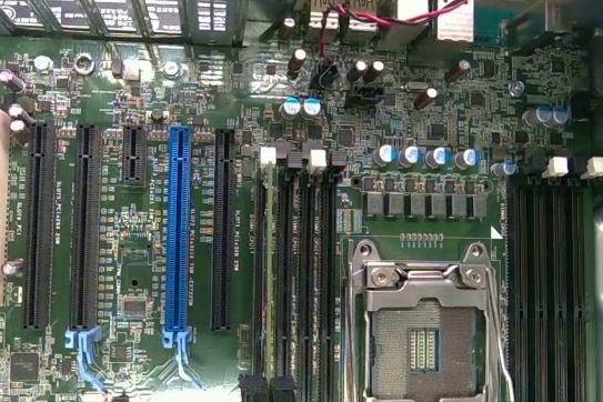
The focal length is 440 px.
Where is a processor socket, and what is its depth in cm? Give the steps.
Location: (429, 372)
Endpoints: (345, 346), (503, 351)
Apparent span = sqrt((503 - 345)^2 + (351 - 346)^2) = 158 px
True span: about 7.9 cm
Distance from the camera = focal length * true span / apparent span = 440 * 7.9 / 158 = 22.0 cm
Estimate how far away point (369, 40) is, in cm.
20.8
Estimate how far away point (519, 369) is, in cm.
21.2
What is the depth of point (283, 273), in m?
0.205
